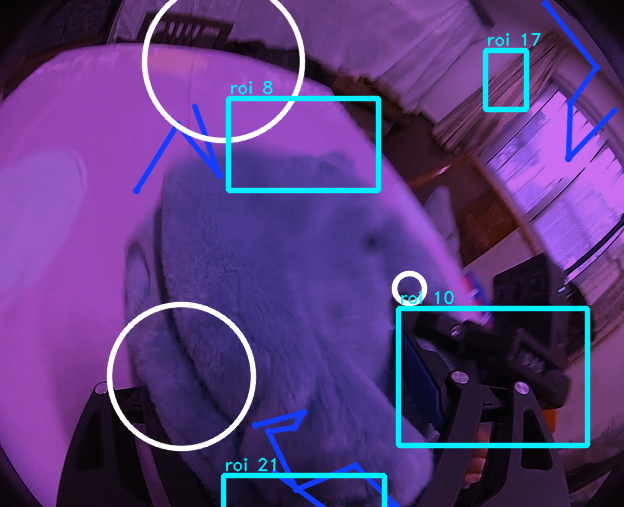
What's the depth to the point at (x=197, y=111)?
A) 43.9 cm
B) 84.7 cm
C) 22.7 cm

C

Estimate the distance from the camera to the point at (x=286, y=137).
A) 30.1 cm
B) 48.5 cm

A

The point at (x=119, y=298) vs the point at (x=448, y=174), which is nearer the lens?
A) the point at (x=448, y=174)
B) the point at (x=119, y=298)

B

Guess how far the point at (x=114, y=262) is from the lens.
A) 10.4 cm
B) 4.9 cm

A

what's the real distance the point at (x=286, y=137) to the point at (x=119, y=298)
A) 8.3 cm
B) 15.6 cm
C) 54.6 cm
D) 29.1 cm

D

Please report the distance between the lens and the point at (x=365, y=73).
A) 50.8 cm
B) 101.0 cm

B

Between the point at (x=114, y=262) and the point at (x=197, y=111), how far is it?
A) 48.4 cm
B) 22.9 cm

B

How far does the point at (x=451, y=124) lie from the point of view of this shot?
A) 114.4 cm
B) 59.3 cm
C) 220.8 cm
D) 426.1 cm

A

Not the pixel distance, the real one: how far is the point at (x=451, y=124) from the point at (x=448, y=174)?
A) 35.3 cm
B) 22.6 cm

A

